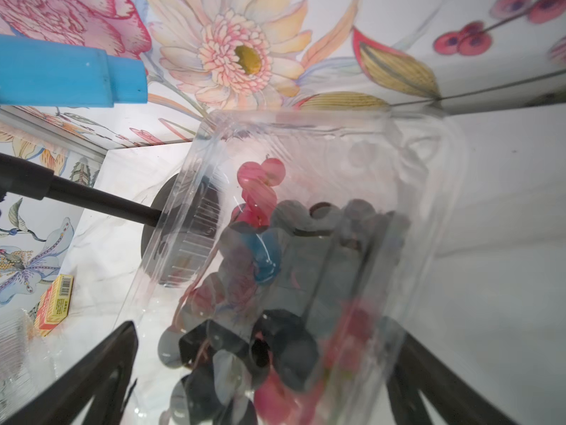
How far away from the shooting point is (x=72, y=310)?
1.142ft

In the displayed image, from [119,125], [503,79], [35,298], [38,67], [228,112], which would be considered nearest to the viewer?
[38,67]

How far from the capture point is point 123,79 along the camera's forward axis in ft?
0.421

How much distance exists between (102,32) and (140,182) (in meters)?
0.219

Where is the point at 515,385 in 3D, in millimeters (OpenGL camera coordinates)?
(85, -60, -102)

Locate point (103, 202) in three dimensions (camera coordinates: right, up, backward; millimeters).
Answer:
(-147, 8, -178)

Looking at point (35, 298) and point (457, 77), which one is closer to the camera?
point (457, 77)

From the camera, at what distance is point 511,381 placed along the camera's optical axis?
103mm

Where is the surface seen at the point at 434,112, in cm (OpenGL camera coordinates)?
(8.6, 5.4, -14.8)

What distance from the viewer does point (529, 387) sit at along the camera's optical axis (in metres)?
0.101

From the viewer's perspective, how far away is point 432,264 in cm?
12.6

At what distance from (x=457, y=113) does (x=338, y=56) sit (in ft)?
0.240

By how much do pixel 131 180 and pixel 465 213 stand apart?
42.4 centimetres

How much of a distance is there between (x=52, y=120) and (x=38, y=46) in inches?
18.58

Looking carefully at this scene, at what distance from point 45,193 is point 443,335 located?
0.246 metres

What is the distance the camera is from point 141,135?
1.199ft

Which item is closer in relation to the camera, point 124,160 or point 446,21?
point 446,21

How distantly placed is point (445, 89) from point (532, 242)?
0.269 ft

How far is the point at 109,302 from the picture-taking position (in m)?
0.291

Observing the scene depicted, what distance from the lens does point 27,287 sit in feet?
1.493

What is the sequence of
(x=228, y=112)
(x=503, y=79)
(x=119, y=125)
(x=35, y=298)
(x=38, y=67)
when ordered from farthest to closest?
(x=35, y=298)
(x=119, y=125)
(x=228, y=112)
(x=503, y=79)
(x=38, y=67)

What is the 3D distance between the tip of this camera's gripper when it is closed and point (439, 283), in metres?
0.089

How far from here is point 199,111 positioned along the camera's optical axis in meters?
0.247

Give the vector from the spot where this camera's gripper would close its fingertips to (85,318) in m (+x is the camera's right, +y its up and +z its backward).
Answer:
(-0.275, -0.096, -0.219)

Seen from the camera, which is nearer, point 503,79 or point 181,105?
point 503,79

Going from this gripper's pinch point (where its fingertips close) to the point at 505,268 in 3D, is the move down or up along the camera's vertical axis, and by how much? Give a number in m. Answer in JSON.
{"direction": "up", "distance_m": 0.026}

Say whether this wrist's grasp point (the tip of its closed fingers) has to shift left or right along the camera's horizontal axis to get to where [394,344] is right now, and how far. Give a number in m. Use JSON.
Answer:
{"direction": "right", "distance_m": 0.051}
